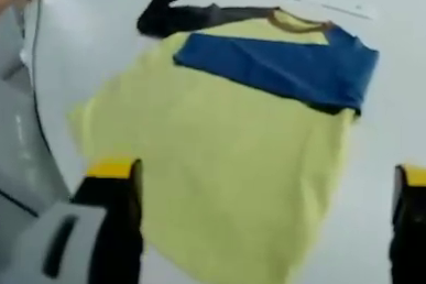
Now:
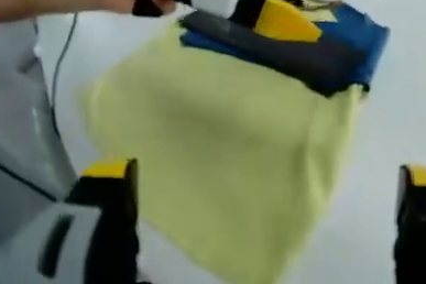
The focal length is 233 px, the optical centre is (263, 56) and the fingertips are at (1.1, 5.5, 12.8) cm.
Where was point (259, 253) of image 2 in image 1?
[259, 269]
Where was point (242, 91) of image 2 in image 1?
[236, 112]
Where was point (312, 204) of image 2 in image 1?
[307, 221]
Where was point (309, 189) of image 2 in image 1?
[305, 208]
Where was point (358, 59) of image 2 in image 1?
[349, 83]
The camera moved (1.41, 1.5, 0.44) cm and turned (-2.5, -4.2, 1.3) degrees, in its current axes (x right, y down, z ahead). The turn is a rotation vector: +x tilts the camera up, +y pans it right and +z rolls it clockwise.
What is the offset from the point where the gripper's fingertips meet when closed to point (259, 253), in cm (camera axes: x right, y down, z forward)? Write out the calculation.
Match in image 1: (259, 269)
Lens distortion: too large to triangulate
Depth by eye ≈ 13.6 cm
Right of the camera ≈ -0.4 cm
Down from the camera ≈ 15.7 cm
From the fingertips = (right, down, depth) - fingertips = (-0.4, 15.7, 13.6) - (1.1, 5.5, 12.8) = (-1.5, 10.2, 0.8) cm
Between the fingers? no
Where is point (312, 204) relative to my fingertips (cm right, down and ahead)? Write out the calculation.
Match in image 1: (307, 221)
Lens distortion: too large to triangulate
Depth by eye ≈ 16.5 cm
Right of the camera ≈ 4.1 cm
Down from the camera ≈ 12.5 cm
From the fingertips = (right, down, depth) - fingertips = (4.1, 12.5, 16.5) - (1.1, 5.5, 12.8) = (3.0, 7.0, 3.7) cm
Between the fingers? no
